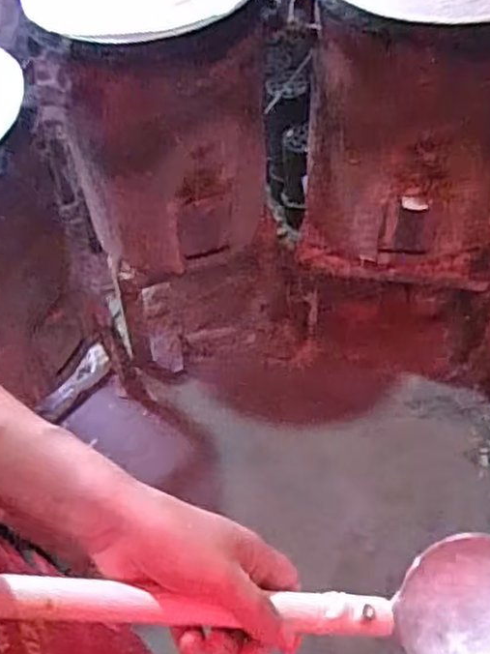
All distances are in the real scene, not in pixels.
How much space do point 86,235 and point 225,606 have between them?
1458mm

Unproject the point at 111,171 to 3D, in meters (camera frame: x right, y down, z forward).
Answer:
(-0.233, -0.270, 1.203)

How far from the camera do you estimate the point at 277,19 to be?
119.4 cm

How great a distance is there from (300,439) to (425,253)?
484mm

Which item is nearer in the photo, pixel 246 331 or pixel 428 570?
pixel 428 570

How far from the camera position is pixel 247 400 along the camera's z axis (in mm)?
1566

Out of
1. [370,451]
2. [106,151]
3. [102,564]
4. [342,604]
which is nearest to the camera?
[102,564]

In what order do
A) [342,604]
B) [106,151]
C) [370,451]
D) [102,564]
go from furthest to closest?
[370,451] > [106,151] > [342,604] > [102,564]

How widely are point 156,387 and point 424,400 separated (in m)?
0.59

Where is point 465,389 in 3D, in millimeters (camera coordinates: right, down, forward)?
(475, 135, 1542)

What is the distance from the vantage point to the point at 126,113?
1.10 meters

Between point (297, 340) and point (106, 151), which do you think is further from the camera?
point (297, 340)

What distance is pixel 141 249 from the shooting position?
1332mm

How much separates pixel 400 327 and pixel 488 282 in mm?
289

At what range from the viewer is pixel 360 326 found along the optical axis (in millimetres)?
1621

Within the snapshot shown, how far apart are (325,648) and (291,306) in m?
0.74

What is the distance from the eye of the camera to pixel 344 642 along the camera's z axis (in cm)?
122.4

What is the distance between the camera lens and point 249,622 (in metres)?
0.38

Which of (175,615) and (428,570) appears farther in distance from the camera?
(428,570)

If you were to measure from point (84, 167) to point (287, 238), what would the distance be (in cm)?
66.5

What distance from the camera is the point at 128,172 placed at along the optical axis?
1.20 meters

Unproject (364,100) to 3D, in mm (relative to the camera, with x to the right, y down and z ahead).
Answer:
(210, -401, 1246)

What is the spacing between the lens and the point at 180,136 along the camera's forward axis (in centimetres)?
113.3
